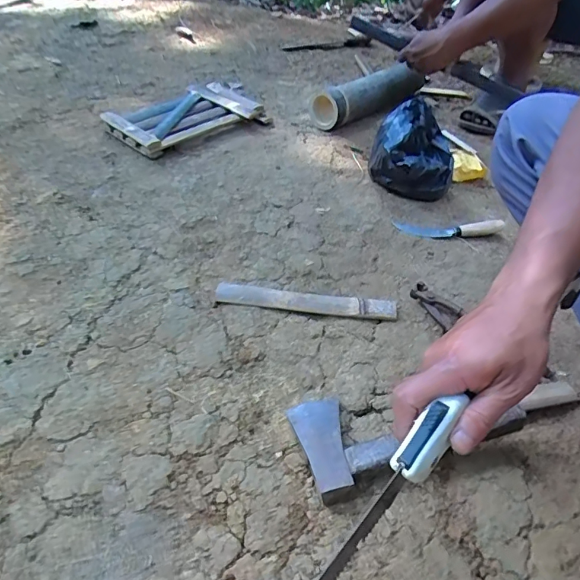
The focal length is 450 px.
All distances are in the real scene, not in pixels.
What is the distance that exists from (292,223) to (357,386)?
359 mm

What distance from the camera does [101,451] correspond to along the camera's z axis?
0.517 meters

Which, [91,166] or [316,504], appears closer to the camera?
[316,504]

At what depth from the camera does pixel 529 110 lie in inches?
20.57

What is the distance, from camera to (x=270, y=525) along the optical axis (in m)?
0.469

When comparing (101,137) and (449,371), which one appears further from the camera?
(101,137)

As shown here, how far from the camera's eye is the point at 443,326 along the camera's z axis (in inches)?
26.46

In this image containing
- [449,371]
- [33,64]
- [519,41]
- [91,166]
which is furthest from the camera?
[33,64]

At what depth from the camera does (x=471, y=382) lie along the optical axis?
330 mm

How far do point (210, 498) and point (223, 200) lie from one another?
0.562 metres

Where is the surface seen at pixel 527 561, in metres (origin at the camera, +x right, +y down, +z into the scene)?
(0.235, 0.269, 0.442)

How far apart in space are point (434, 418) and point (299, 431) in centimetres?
24.1

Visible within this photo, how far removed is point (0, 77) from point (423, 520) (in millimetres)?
1622

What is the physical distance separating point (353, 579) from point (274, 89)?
128.6 cm

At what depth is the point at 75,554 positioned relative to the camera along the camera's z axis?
1.439 ft

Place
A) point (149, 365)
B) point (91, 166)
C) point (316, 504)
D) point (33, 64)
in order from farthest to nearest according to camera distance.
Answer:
point (33, 64) > point (91, 166) > point (149, 365) > point (316, 504)

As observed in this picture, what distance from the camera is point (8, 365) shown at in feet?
1.955

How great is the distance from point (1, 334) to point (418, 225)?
2.347 feet

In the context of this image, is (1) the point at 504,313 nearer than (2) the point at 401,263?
Yes

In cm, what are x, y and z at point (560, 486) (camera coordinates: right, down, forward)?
(30.8, 22.4, 51.0)

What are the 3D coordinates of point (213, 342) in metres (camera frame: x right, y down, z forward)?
(-0.107, 0.074, 0.628)

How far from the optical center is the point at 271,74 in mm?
1465

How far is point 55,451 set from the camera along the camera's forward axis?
514 mm
